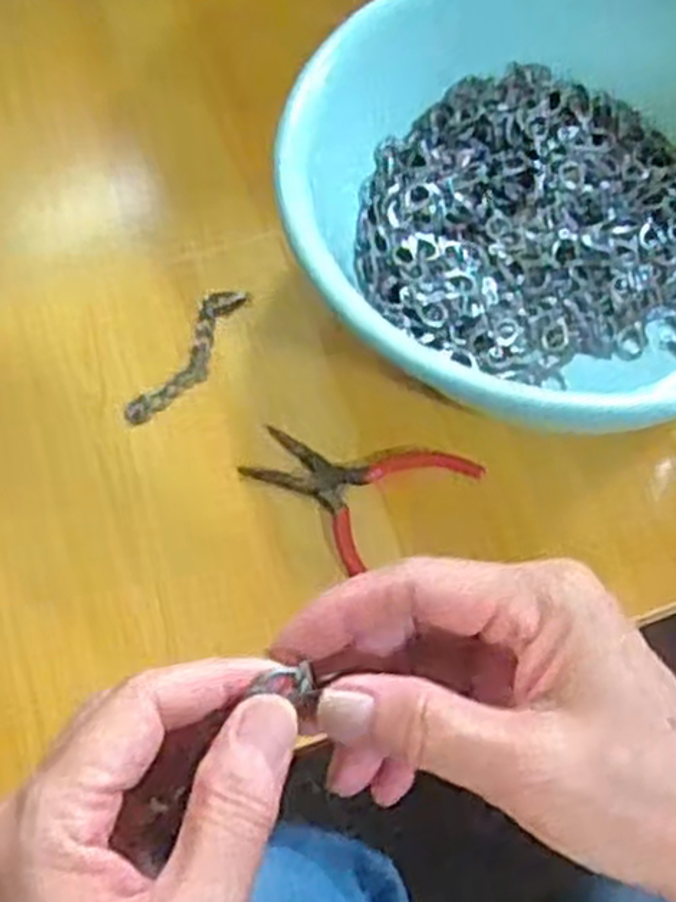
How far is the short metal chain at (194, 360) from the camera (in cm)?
54.7
